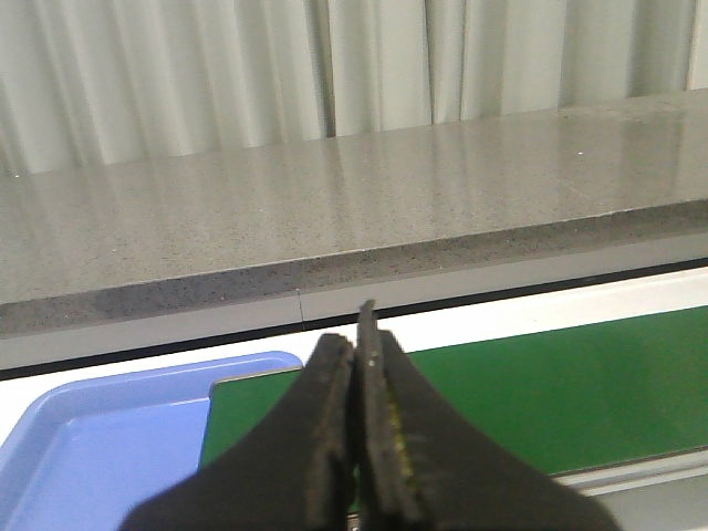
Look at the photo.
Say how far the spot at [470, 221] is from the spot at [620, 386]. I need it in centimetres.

About 30.5 centimetres

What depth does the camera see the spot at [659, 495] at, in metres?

About 0.363 metres

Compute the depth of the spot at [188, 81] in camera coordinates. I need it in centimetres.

About 118.7 centimetres

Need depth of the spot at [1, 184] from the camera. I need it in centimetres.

About 113.9 centimetres

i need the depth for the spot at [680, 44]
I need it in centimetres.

About 127.3 centimetres

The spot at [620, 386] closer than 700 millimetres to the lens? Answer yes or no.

Yes

